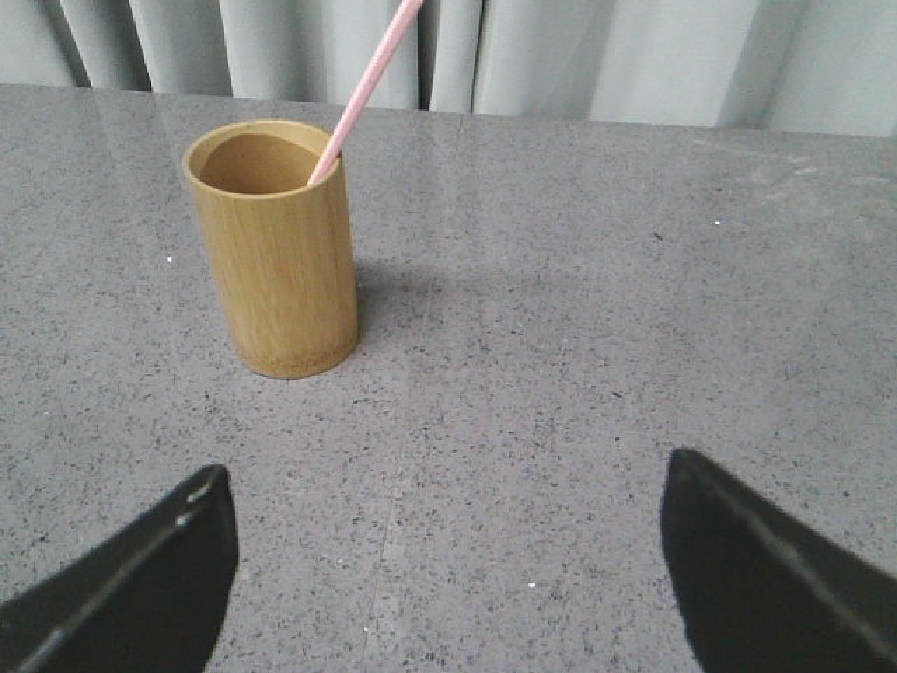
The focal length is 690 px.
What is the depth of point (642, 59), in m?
0.662
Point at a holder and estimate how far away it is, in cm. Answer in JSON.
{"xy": [276, 253], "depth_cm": 35.0}
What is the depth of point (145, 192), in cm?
56.4
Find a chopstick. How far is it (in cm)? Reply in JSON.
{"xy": [367, 84], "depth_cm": 33.2}
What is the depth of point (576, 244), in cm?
52.8
